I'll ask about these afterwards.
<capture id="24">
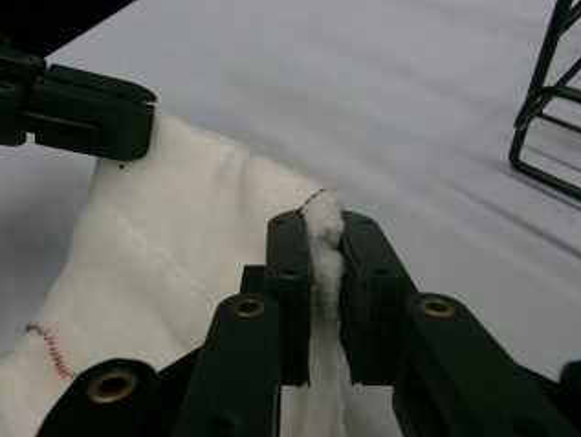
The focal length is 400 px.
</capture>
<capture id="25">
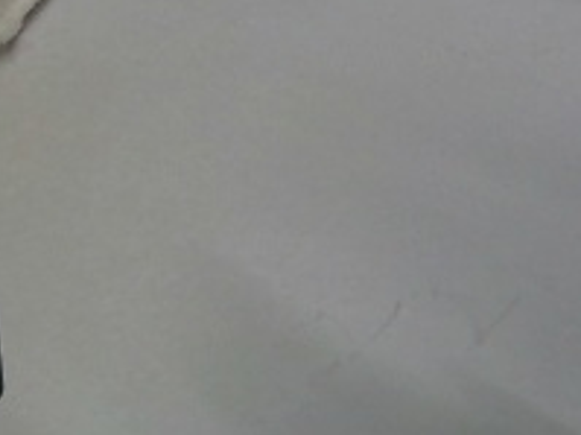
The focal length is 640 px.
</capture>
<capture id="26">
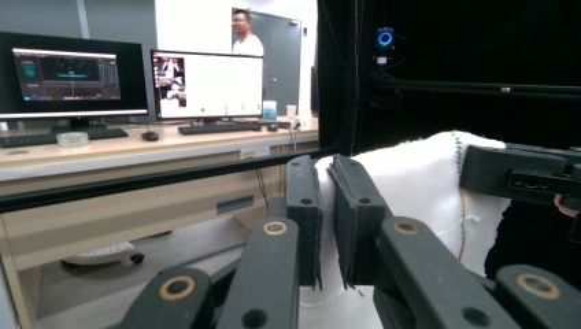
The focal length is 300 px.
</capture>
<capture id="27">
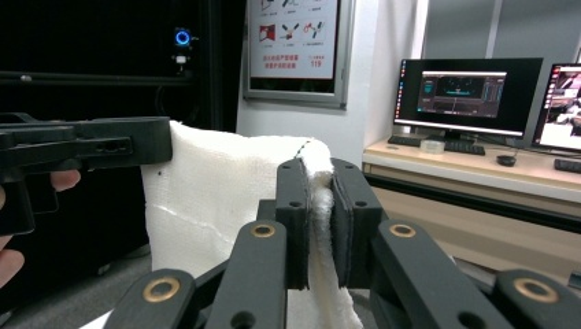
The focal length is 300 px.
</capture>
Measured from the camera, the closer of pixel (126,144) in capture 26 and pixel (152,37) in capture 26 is pixel (126,144) in capture 26.
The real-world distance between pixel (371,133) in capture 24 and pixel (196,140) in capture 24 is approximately 4.2 in.
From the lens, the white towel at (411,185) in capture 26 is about 5.9 in away.
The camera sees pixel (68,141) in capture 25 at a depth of 7.8 in.
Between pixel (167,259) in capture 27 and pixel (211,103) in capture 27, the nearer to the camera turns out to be pixel (167,259) in capture 27.
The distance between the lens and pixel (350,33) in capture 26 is 51.7 in.
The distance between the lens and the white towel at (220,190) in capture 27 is 6.2 in.
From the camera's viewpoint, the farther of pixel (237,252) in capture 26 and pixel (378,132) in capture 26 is pixel (237,252) in capture 26.
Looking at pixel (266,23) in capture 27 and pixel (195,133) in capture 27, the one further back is pixel (266,23) in capture 27.
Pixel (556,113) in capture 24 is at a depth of 7.6 in.
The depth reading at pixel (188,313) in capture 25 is 6.0 in.
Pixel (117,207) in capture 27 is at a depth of 60.8 in.
